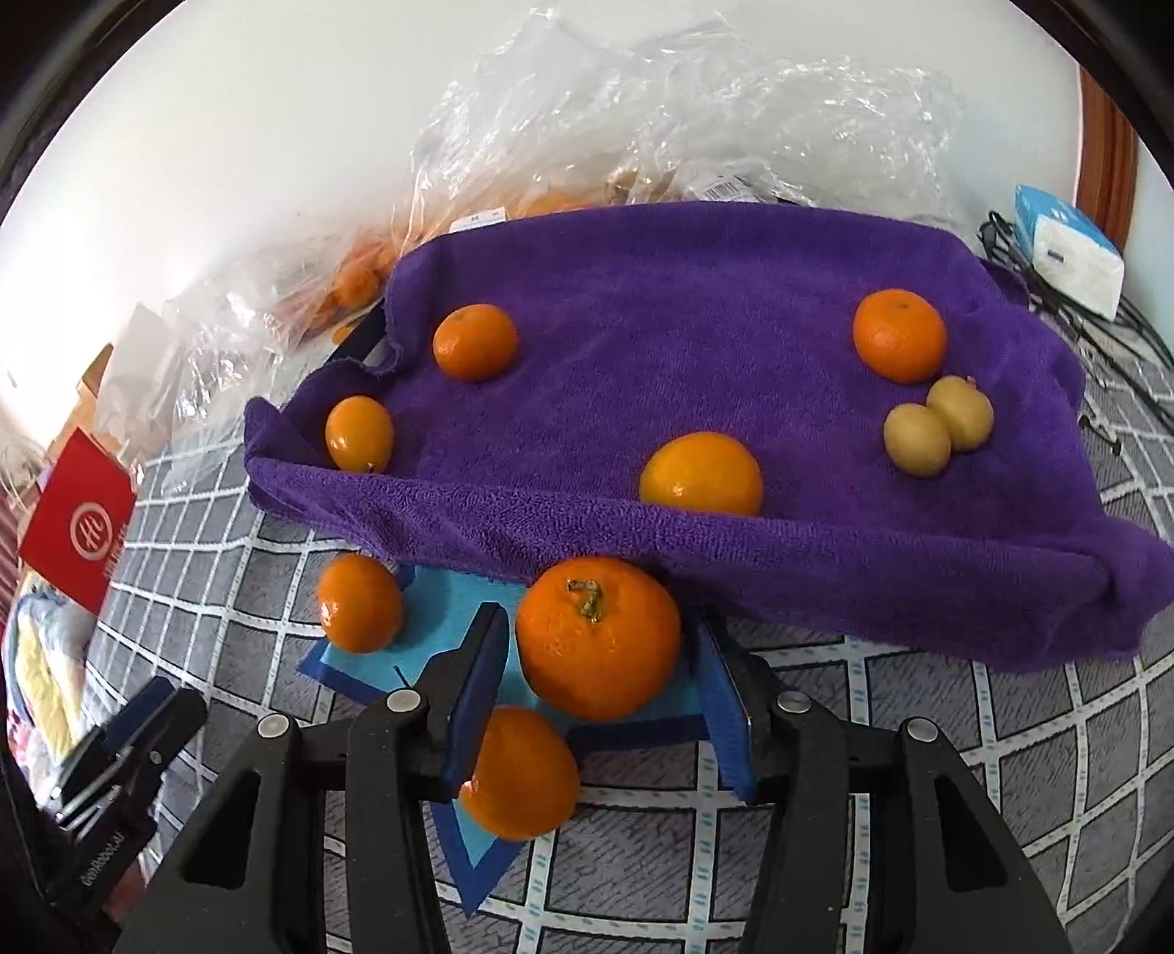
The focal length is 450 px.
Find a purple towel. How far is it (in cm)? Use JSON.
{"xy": [662, 323], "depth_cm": 19.7}
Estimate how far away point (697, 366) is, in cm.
17.5
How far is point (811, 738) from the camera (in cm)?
6.4
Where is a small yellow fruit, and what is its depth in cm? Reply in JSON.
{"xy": [915, 432], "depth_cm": 11.6}
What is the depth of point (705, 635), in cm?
10.0
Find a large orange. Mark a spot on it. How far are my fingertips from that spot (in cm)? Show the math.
Where the fingertips would meet: pixel (599, 624), depth ≈ 12.9 cm
Large orange: pixel (596, 624), depth ≈ 9.6 cm
Forward = object depth - fingertip depth = 9.6 - 12.9 = -3.3 cm
Right of the fingertips ≈ -0.1 cm
Down from the fingertips ≈ -1.0 cm
Total distance = sqrt(forward^2 + right^2 + down^2) = sqrt((-3.3)^2 + (-0.1)^2 + (-1.0)^2) = 3.4 cm
